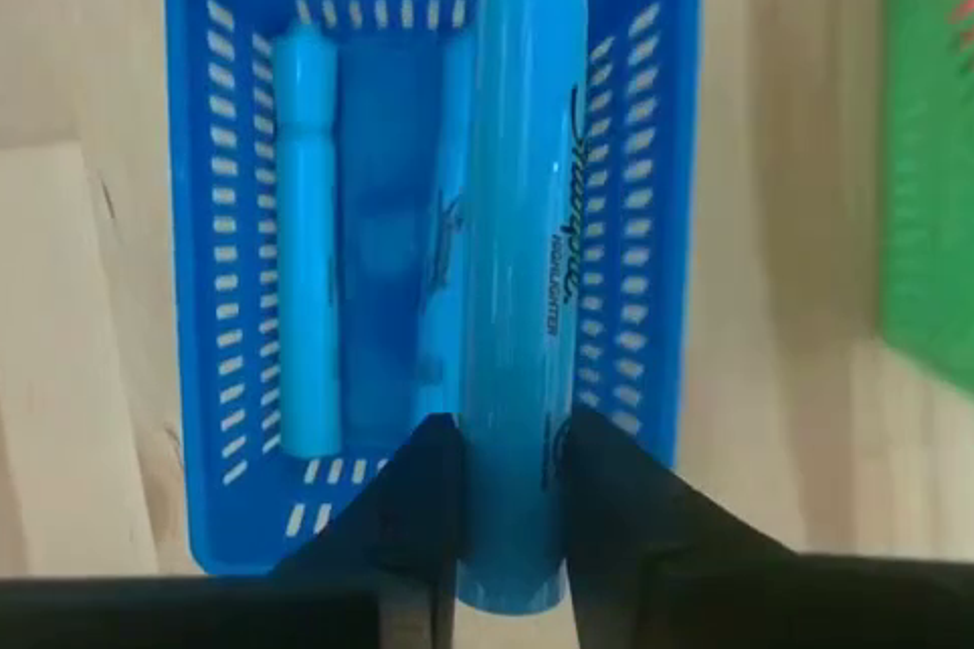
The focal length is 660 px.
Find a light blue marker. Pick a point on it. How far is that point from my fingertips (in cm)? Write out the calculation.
Where the fingertips would meet: pixel (499, 440), depth ≈ 10.9 cm
Light blue marker: pixel (512, 263), depth ≈ 9.0 cm
Forward = object depth - fingertip depth = 9.0 - 10.9 = -1.9 cm
Right of the fingertips ≈ 0.0 cm
Down from the fingertips ≈ -2.7 cm
Straight-line distance = sqrt(forward^2 + right^2 + down^2) = sqrt((-1.9)^2 + 0.0^2 + (-2.7)^2) = 3.3 cm
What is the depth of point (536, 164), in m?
0.09
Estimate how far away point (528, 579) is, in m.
0.09
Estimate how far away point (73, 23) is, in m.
0.19
